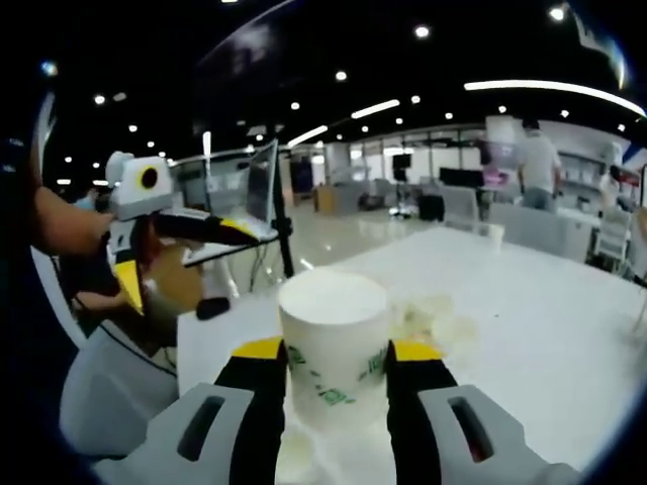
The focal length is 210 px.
Could you estimate how far pixel (237, 169) is from the camera in m?
Answer:
5.07 metres
What is the distance between the camera and pixel (198, 290) in m?
Answer:
1.38 metres
Looking at this photo, is pixel (355, 168) or pixel (241, 360) farther from where the picture was taken?
Answer:
pixel (355, 168)
What is the range offset of pixel (383, 170) behind pixel (302, 323) in m?
Answer:
5.06 metres
If I'm looking through this camera, how far away is pixel (511, 226) in m?
Answer:
0.75 metres
If I drew a straight line from pixel (241, 360) to pixel (511, 226), how long would it be in m?
Answer:
1.11 metres
